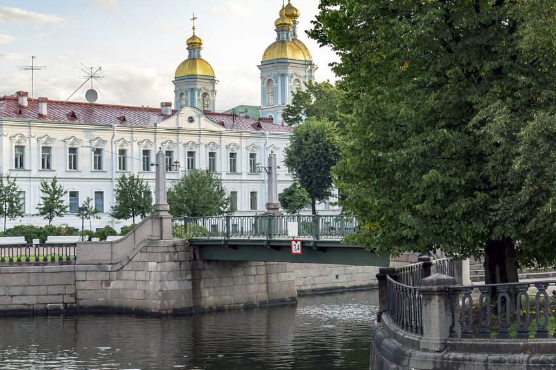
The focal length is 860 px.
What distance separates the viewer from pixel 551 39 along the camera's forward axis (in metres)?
13.7

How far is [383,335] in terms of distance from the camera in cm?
1362

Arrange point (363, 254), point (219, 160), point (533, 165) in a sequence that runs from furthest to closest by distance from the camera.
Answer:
point (219, 160) > point (363, 254) > point (533, 165)

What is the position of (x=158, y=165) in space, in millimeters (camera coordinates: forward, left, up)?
(35113, 4879, 812)

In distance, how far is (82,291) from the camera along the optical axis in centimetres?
3469

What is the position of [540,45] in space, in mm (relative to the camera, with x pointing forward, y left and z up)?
(13997, -4332, 2297)

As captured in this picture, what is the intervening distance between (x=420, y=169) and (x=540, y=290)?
208 inches

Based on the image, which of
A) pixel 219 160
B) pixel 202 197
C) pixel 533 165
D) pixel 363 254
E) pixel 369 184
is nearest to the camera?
pixel 533 165

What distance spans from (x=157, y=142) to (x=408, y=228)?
47890 millimetres

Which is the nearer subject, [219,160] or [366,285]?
[366,285]

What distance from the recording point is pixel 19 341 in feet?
90.3

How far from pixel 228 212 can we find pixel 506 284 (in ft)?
123

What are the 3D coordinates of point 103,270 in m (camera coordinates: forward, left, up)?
(34.70, 7.03, -3.44)

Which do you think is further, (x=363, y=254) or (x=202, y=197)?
(x=202, y=197)

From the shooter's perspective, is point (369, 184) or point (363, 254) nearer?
point (369, 184)

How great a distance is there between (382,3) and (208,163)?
48356mm

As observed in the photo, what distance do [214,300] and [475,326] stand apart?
22.7 m

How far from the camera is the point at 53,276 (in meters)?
34.5

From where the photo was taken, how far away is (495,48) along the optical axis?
50.1 ft

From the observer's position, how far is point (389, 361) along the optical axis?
39.8 feet

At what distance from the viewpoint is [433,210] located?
15.0 m

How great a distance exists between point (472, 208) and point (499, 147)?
1165 mm

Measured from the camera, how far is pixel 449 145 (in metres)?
14.9
